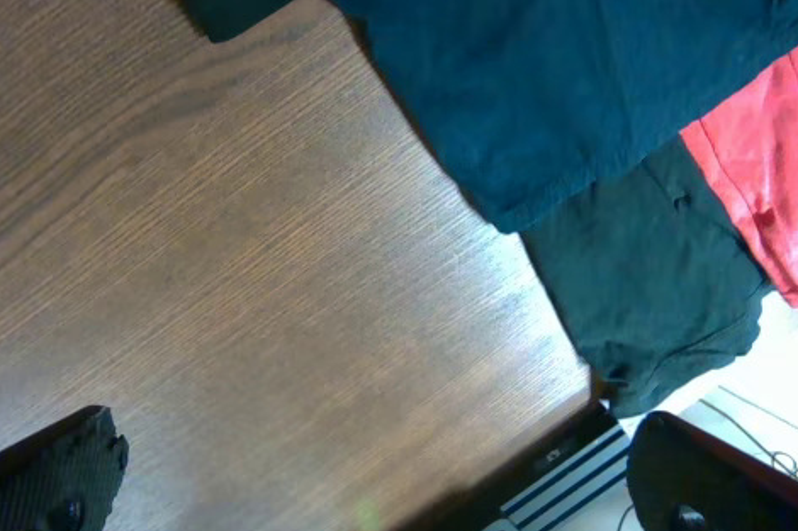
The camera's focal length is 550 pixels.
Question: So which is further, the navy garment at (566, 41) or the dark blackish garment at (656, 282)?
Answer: The dark blackish garment.

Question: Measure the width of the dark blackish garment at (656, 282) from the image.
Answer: 118 mm.

